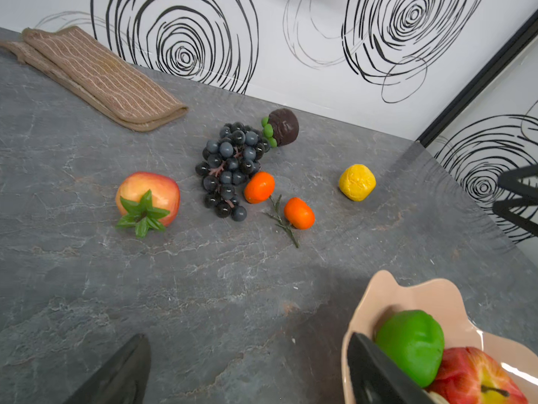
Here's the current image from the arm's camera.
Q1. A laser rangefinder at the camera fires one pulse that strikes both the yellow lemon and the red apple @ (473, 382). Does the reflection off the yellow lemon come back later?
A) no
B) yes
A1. B) yes

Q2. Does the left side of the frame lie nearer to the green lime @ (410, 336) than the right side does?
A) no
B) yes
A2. A) no

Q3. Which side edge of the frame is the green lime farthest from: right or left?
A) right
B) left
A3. B) left

